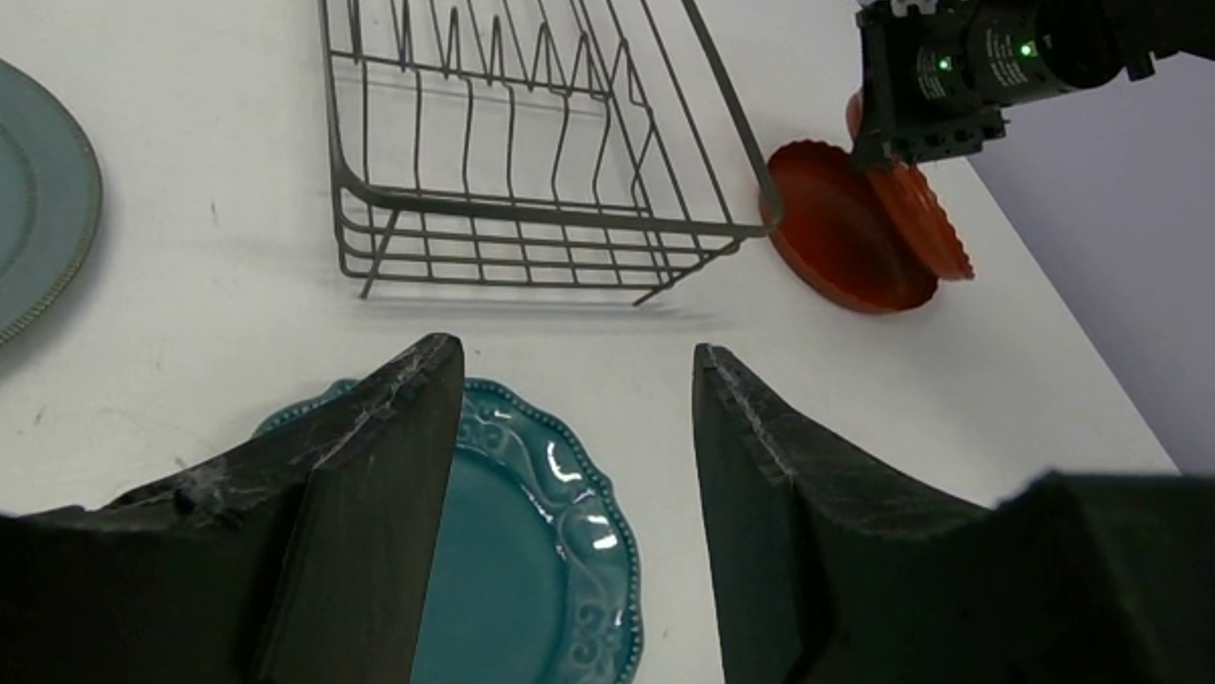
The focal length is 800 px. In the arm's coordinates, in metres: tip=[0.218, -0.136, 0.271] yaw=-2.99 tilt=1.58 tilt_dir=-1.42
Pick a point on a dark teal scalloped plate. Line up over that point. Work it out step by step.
Dark teal scalloped plate: at (530, 632)
Where the gripper would land: (320, 667)
Offset right in the picture ≈ 0.091 m
Offset up in the picture ≈ 0.025 m
Picture right, in the arm's axes = (cos(yaw), sin(yaw)) = (cos(-2.99), sin(-2.99)) = (-0.989, -0.151)
Picture up, in the arm's axes = (-sin(yaw), cos(yaw)) = (0.151, -0.989)
Move = offset right * picture right + offset up * picture up = 0.091 * (-0.989, -0.151) + 0.025 * (0.151, -0.989) = (-0.086, -0.038) m
Goal = tip + move = (0.218, -0.136) + (-0.086, -0.038) = (0.132, -0.174) m
Distance to move = sqrt((-0.086)^2 + (-0.038)^2) = 0.094 m
Lined up before the move (within 0.02 m)? 0.094 >= 0.02, so no
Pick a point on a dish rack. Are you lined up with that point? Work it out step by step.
Dish rack: at (538, 120)
Where the gripper would land: (320, 667)
Offset right in the picture ≈ 0.068 m
Offset up in the picture ≈ 0.369 m
Picture right, in the arm's axes = (cos(yaw), sin(yaw)) = (cos(-2.99), sin(-2.99)) = (-0.989, -0.151)
Picture up, in the arm's axes = (-sin(yaw), cos(yaw)) = (0.151, -0.989)
Move = offset right * picture right + offset up * picture up = 0.068 * (-0.989, -0.151) + 0.369 * (0.151, -0.989) = (-0.012, -0.375) m
Goal = tip + move = (0.218, -0.136) + (-0.012, -0.375) = (0.206, -0.511) m
Distance to move = sqrt((-0.012)^2 + (-0.375)^2) = 0.375 m
Lined up (within 0.02 m)? 0.375 >= 0.02, so no
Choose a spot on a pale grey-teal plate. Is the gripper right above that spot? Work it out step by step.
Pale grey-teal plate: at (29, 199)
Where the gripper would land: (320, 667)
Offset right in the picture ≈ -0.182 m
Offset up in the picture ≈ 0.183 m
Picture right, in the arm's axes = (cos(yaw), sin(yaw)) = (cos(-2.99), sin(-2.99)) = (-0.989, -0.151)
Picture up, in the arm's axes = (-sin(yaw), cos(yaw)) = (0.151, -0.989)
Move = offset right * picture right + offset up * picture up = -0.182 * (-0.989, -0.151) + 0.183 * (0.151, -0.989) = (0.208, -0.154) m
Goal = tip + move = (0.218, -0.136) + (0.208, -0.154) = (0.426, -0.290) m
Distance to move = sqrt(0.208^2 + (-0.154)^2) = 0.259 m
Lined up (within 0.02 m)? 0.259 >= 0.02, so no
